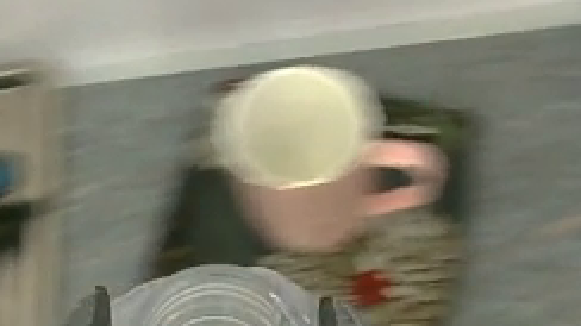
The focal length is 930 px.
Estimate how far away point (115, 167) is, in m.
0.690
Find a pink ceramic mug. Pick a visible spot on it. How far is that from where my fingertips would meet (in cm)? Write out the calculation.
Where the fingertips would meet: at (221, 322), depth: about 14.9 cm
Pink ceramic mug: at (298, 143), depth: about 53.4 cm
Ahead = object depth - fingertip depth = 53.4 - 14.9 = 38.5 cm
Right of the fingertips: about 3.9 cm
Down from the fingertips: about -4.8 cm
Straight-line distance = sqrt(ahead^2 + right^2 + down^2) = sqrt(38.5^2 + 3.9^2 + (-4.8)^2) = 39.0 cm
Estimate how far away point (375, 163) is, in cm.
52.3
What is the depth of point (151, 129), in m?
0.702
